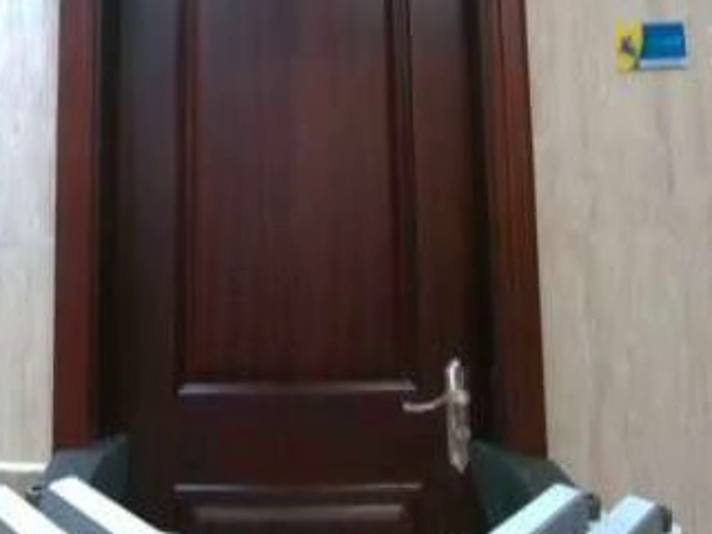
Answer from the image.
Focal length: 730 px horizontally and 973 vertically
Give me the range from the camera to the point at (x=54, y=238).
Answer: around 1.19 metres
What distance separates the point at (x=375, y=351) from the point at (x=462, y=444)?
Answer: around 0.19 metres
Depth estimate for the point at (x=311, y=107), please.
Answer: around 1.33 metres
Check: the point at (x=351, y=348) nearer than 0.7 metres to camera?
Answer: nope
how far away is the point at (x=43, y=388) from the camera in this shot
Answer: around 1.17 metres
